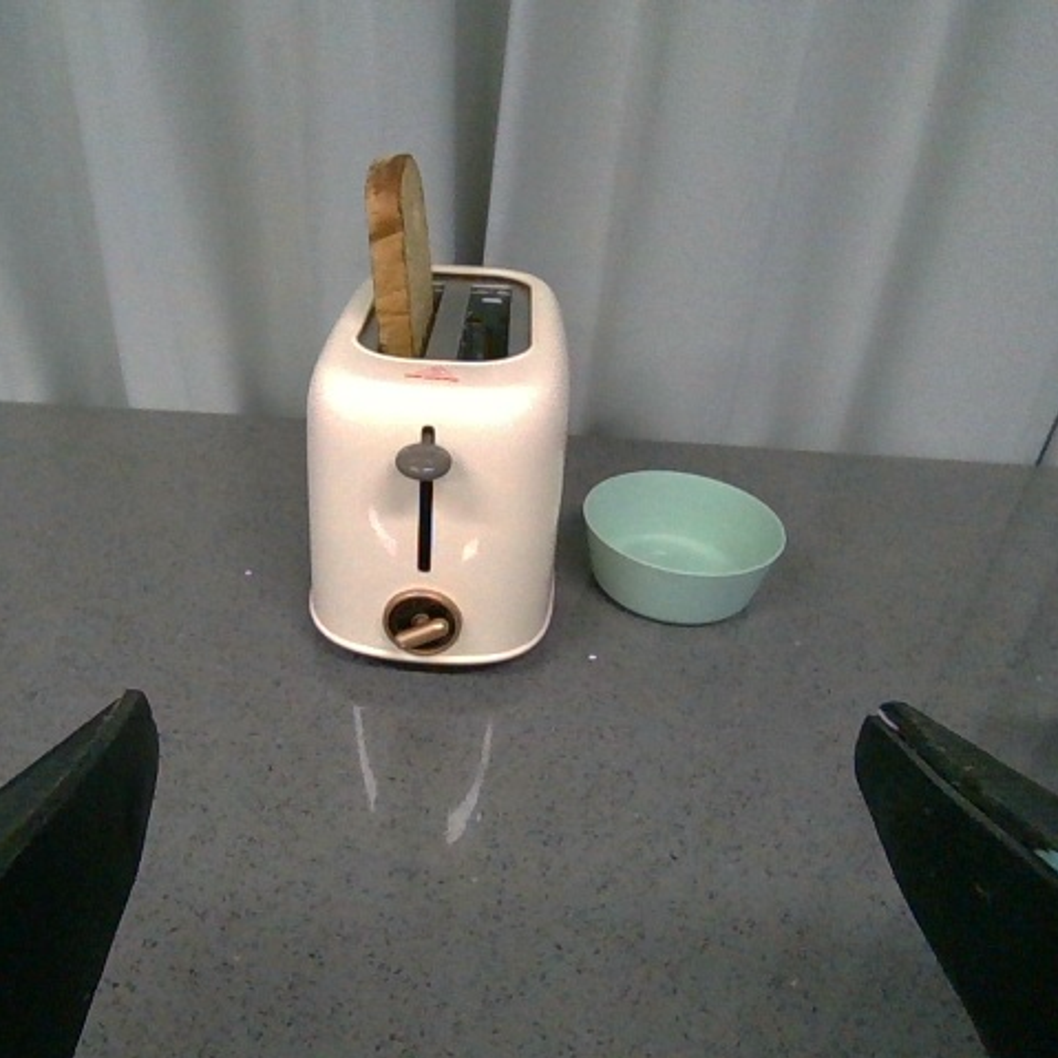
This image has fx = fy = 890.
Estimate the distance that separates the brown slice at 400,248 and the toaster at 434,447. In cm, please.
Roughly 11 cm
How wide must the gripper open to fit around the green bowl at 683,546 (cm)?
Roughly 11 cm
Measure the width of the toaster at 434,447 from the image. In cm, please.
Roughly 12 cm
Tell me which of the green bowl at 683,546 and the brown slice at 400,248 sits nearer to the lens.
The brown slice
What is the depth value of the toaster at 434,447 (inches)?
Roughly 15 in
